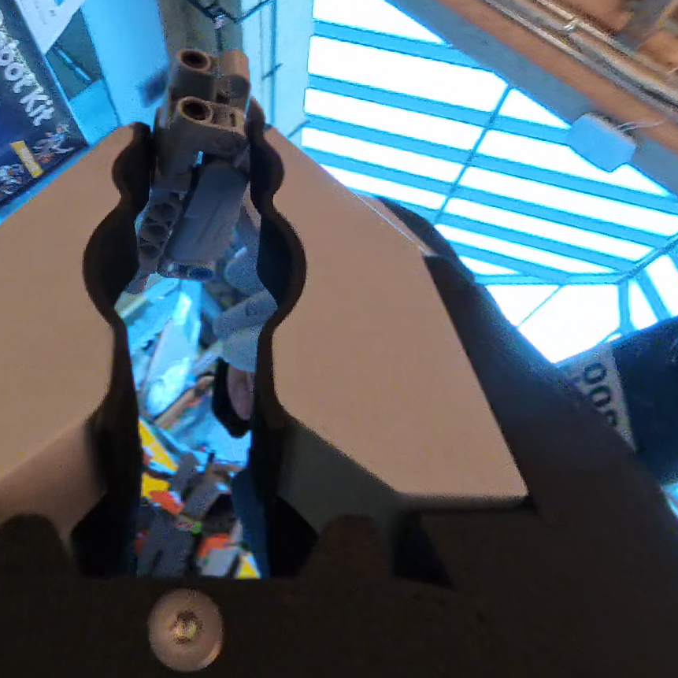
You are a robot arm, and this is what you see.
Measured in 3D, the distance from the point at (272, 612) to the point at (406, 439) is 2.5 cm.
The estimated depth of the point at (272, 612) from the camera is 5.8 cm.
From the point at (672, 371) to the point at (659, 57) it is 304.5 cm.
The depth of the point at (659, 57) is 275.7 cm.
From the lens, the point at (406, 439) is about 7.6 cm away.
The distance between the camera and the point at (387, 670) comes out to 5.7 cm.
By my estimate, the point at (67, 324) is 7.9 cm from the camera.
